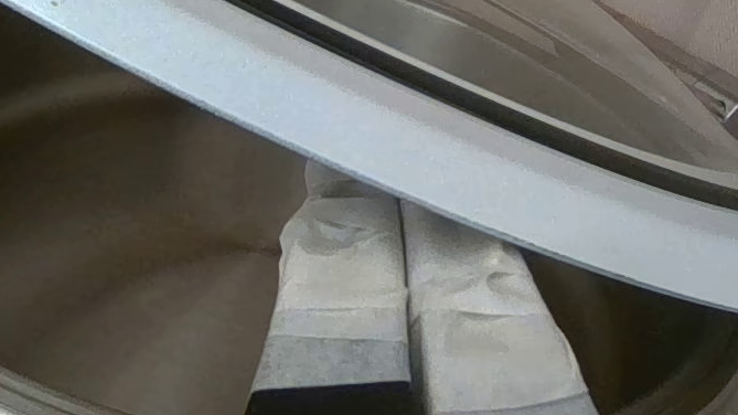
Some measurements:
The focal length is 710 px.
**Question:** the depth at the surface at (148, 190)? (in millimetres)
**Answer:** 318 mm

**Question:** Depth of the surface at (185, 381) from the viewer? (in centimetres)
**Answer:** 25.6 cm

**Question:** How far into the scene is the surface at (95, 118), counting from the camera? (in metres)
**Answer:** 0.321 m

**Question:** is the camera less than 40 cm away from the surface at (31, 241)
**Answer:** Yes

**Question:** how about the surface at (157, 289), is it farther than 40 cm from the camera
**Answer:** No

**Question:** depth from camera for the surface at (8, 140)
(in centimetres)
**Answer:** 29.5 cm

